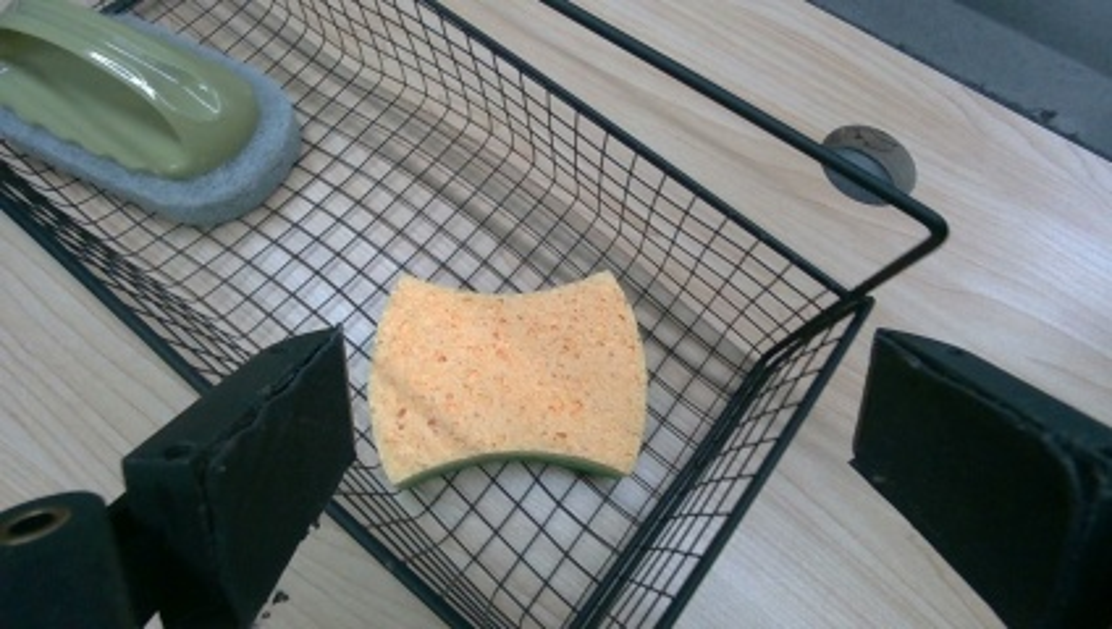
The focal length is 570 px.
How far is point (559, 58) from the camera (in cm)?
30.3
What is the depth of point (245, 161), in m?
0.24
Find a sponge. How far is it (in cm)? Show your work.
Location: (512, 381)
Opposite edges: (370, 381), (646, 378)
Size in the image = √((646 − 370)² + (381 − 378)²) = 276 px
Actual size ≈ 9.9 cm
Distance from the camera = focal length × actual size / size in the image = 570 × 9.9 / 276 = 20.4 cm
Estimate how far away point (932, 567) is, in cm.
21.7
